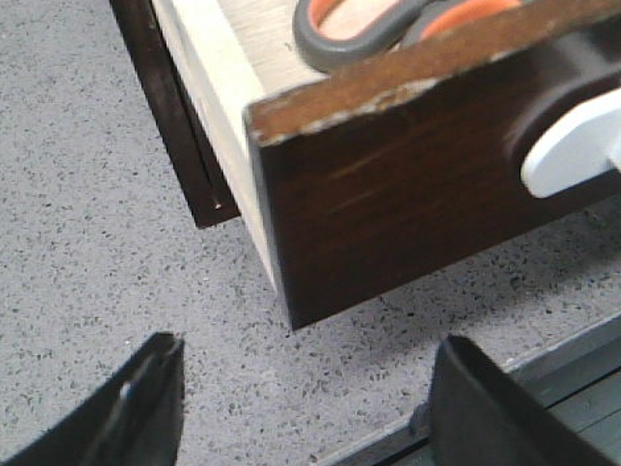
> Is the spot at pixel (116, 305) more than 0.1 m from where the picture was taken?
[1] Yes
[2] No
[1] Yes
> whats closer to the camera the spot at pixel (97, 153) or the spot at pixel (330, 37)
[1] the spot at pixel (97, 153)
[2] the spot at pixel (330, 37)
[2] the spot at pixel (330, 37)
> What's the camera depth reading for the spot at pixel (476, 126)?
[1] 0.267 m
[2] 0.080 m
[3] 0.119 m
[4] 0.179 m
[3] 0.119 m
> For this image, determine the depth of the spot at pixel (474, 350).
[1] 0.107 m
[2] 0.051 m
[1] 0.107 m
